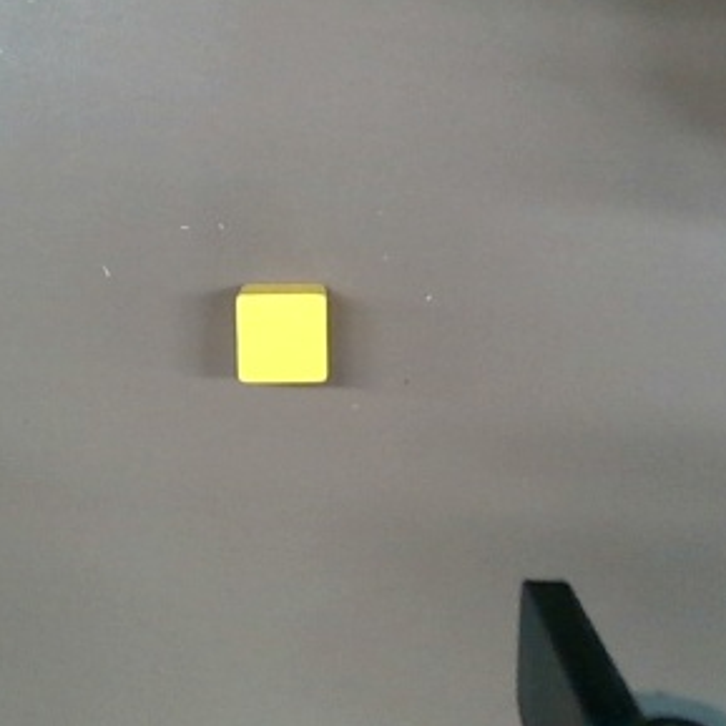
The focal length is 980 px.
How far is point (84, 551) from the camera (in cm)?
60.0
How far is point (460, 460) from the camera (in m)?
0.59
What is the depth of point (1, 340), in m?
0.59
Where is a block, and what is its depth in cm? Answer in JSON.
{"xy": [285, 335], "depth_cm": 53.8}
